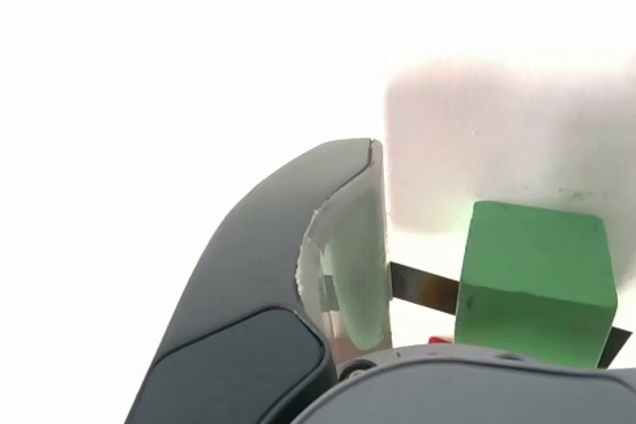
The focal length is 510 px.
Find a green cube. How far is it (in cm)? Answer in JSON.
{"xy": [534, 282], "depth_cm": 13.4}
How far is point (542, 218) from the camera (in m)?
0.156
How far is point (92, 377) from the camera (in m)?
0.306
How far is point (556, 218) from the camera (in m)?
0.156
